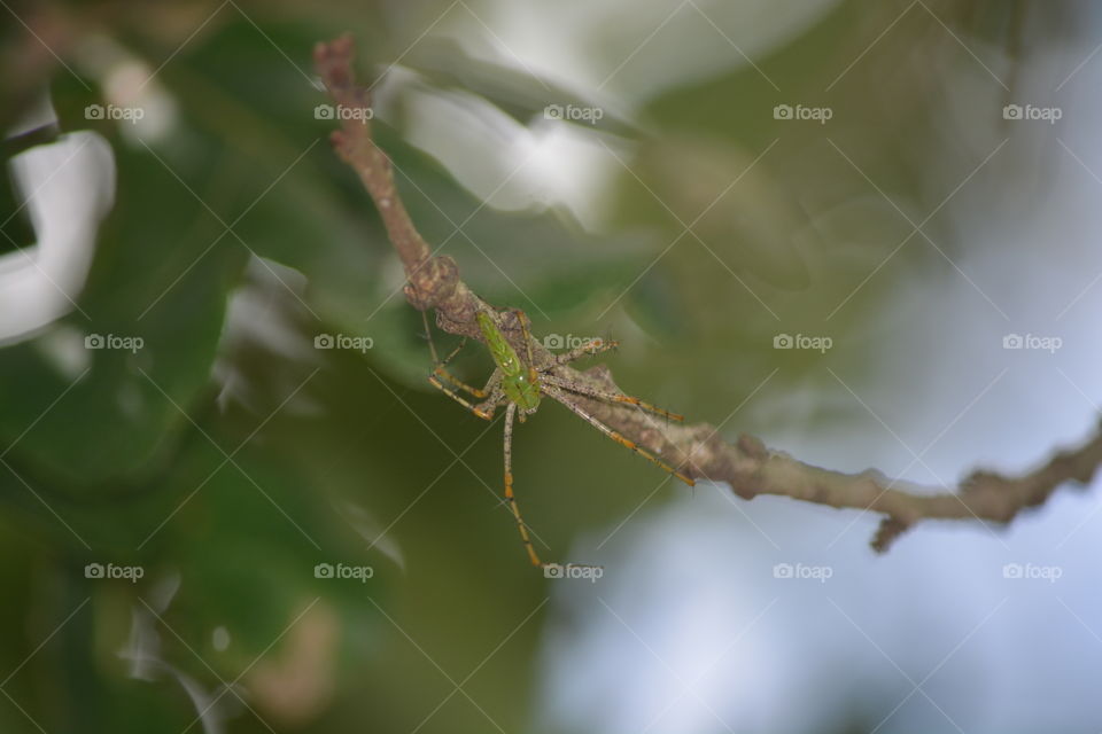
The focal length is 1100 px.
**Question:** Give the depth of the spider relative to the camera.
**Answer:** about 0.132 m

